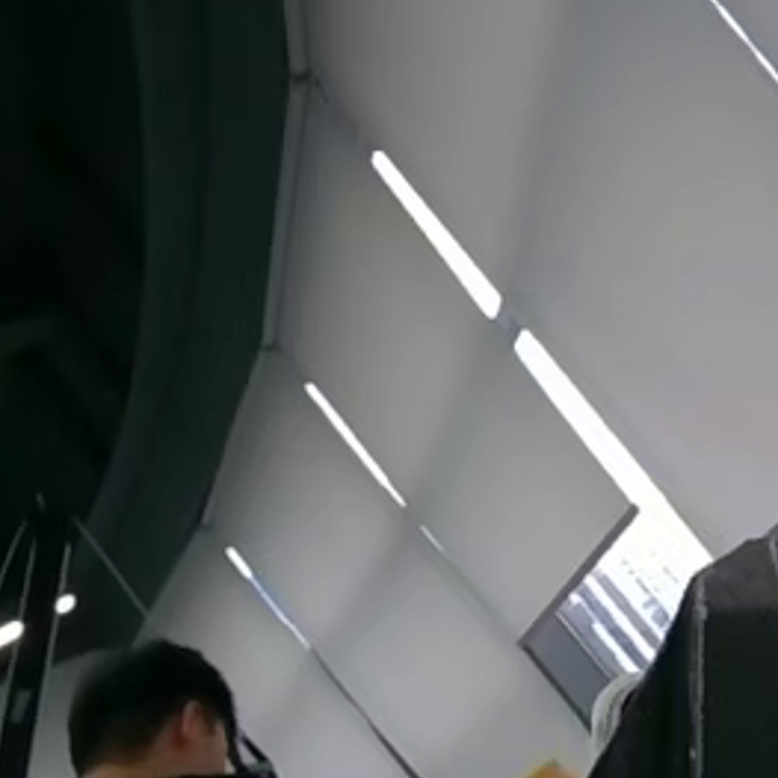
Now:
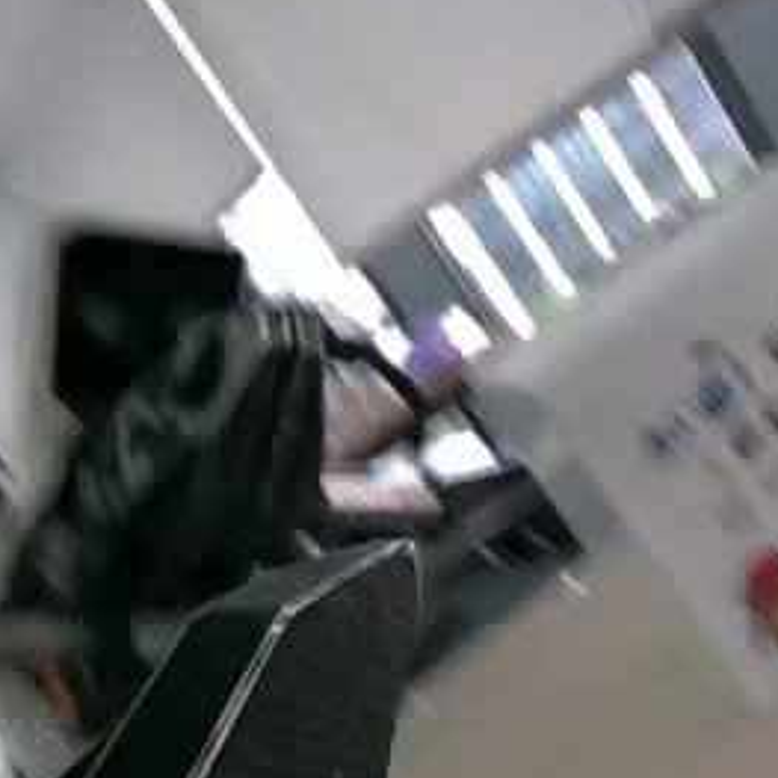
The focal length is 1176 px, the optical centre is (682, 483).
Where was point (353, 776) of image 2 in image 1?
on the gripper
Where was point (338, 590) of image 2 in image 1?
on the gripper
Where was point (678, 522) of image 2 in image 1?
out of view
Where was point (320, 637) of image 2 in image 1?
on the gripper
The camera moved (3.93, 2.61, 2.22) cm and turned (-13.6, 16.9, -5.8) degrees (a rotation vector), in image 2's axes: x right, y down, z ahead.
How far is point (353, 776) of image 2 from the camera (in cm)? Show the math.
In image 1: it moves with the camera, so can't triangulate
Depth by eye ≈ 8.4 cm
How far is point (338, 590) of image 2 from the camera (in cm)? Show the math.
In image 1: it moves with the camera, so can't triangulate
Depth by eye ≈ 8.3 cm
